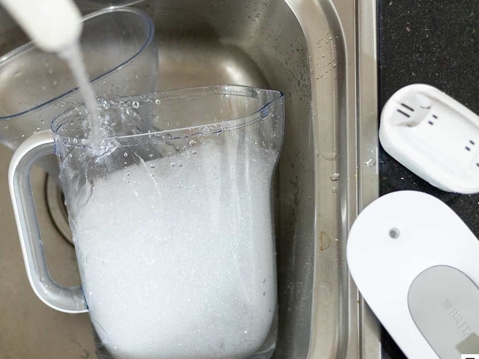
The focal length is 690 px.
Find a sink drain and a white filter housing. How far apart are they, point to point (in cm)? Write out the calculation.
Sink drain: at (58, 209), depth ≈ 67.1 cm
White filter housing: at (441, 140), depth ≈ 51.3 cm
Offset in the image plane ≈ 31.7 cm
Depth offset = 67.1 − 51.3 = 15.8 cm
Distance = √(offset in the image plane² + depth offset²) = √(31.7² + 15.8²) = 35.4 cm
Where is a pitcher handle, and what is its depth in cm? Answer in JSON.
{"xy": [32, 226], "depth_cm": 55.0}
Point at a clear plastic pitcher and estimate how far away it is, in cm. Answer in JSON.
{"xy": [166, 232], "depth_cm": 51.7}
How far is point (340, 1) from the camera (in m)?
0.565
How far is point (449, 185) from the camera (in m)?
0.510
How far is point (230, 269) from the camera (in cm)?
53.0
